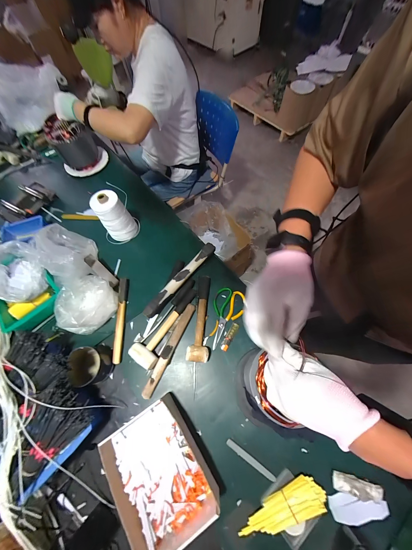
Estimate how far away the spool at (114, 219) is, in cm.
68.0
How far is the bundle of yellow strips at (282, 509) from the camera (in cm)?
42.3
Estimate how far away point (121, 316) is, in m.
0.598
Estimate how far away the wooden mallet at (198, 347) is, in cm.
58.8
